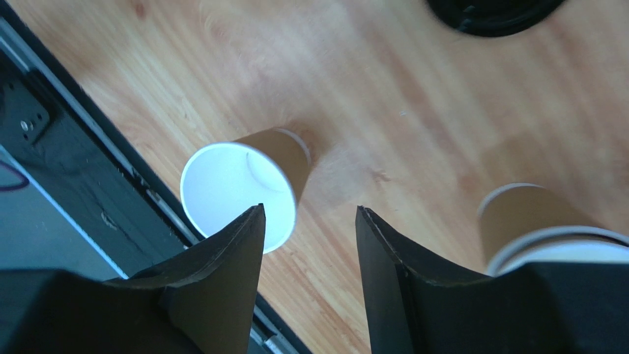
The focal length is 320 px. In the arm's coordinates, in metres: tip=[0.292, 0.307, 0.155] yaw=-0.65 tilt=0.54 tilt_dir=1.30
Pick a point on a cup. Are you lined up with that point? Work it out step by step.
Cup: pixel (245, 172)
Spot straight below the gripper: (347, 135)
Error right in the picture ≈ -0.096 m
Error up in the picture ≈ -0.039 m
Picture right, in the arm's axes = (cos(yaw), sin(yaw)) = (cos(-0.65), sin(-0.65)) = (0.796, -0.605)
Picture up, in the arm's axes = (-sin(yaw), cos(yaw)) = (0.605, 0.796)
Move = error right · picture right + error up · picture up = -0.096 · (0.796, -0.605) + (-0.039) · (0.605, 0.796) = (-0.100, 0.027) m
New position = tip + move = (0.292, 0.307) + (-0.100, 0.027) = (0.192, 0.334) m
Distance to move = √((-0.100)² + 0.027²) = 0.104 m
Lined up (within 0.02 m)? 0.104 ≥ 0.02, so no
